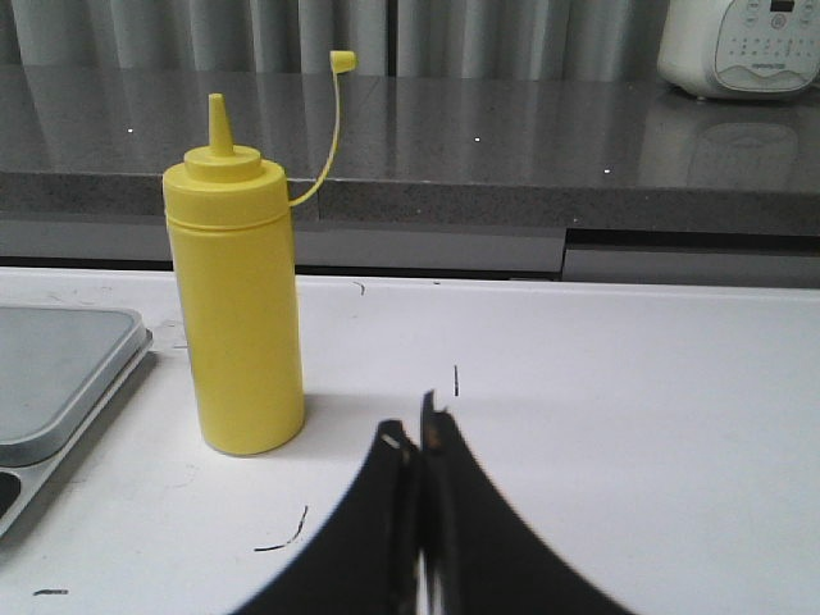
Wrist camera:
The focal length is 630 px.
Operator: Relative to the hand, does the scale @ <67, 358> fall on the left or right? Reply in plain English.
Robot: To grasp the scale @ <67, 358>, the jaws have to slide left.
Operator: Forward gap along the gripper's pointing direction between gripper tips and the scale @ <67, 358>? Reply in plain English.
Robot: Along the tool axis, the scale @ <67, 358> sits beyond the tool tip by 0.259 meters.
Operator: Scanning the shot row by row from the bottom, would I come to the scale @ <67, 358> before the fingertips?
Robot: No.
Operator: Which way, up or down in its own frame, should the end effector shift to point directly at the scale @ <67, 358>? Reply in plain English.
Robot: In gripper coordinates, the vertical direction toward the scale @ <67, 358> is down.
